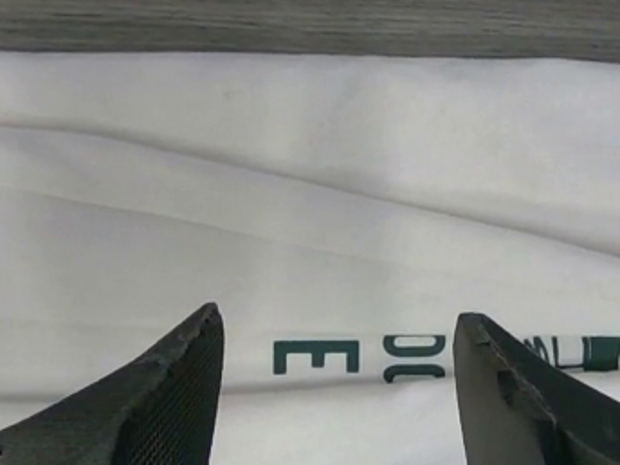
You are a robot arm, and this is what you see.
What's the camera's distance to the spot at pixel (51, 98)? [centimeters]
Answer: I'd estimate 23cm.
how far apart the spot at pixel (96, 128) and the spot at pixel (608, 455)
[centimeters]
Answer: roughly 19cm
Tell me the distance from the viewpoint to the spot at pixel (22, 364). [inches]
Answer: I'd estimate 9in.
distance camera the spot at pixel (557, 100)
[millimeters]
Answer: That's 245mm.
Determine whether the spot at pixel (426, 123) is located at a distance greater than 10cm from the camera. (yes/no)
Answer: yes
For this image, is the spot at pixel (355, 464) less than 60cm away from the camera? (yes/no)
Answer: yes
